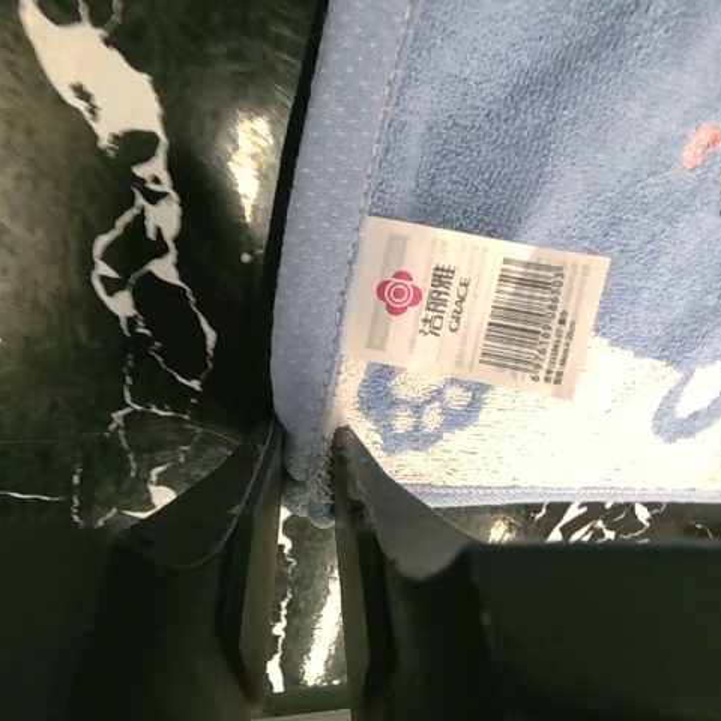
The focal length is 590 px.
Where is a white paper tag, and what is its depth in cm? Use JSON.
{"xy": [493, 311], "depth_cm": 15.4}
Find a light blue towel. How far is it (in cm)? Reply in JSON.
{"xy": [619, 131], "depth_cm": 14.2}
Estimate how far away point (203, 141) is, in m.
0.118
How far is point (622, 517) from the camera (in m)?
0.213
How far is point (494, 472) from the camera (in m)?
0.179
